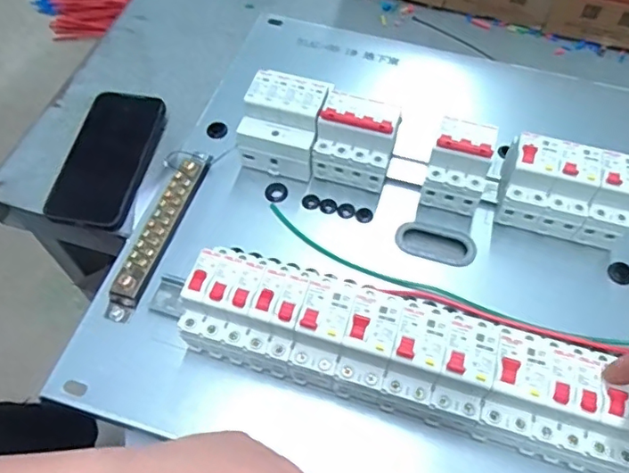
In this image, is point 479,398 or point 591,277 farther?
point 591,277

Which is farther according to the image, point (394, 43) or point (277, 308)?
point (394, 43)

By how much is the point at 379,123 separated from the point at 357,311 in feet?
0.617

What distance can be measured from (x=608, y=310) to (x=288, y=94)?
0.361m

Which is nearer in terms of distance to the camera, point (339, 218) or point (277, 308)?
point (277, 308)

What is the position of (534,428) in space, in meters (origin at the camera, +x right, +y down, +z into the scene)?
(0.154, 0.135, 0.383)

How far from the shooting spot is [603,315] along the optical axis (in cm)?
50.2

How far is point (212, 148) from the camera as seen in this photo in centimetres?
58.7

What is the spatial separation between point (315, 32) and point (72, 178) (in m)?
0.349

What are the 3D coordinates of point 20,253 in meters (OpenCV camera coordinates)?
(-0.526, 0.031, 0.977)

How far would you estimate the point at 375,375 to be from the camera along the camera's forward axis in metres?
0.402

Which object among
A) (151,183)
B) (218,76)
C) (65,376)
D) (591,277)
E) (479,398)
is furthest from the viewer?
(218,76)

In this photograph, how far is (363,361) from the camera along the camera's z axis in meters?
0.403

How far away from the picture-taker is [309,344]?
0.415 meters

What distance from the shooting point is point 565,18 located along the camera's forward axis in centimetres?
69.0

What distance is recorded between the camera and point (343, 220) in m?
0.541

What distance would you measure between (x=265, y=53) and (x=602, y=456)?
1.783 ft

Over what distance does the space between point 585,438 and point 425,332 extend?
0.428ft

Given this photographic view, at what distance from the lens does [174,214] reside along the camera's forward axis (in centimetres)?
51.7

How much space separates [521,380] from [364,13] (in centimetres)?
54.5

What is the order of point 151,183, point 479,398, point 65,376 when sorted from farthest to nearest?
1. point 151,183
2. point 65,376
3. point 479,398

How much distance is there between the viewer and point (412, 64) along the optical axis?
26.15 inches

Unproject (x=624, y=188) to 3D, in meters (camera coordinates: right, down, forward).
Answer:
(0.267, -0.041, 0.469)
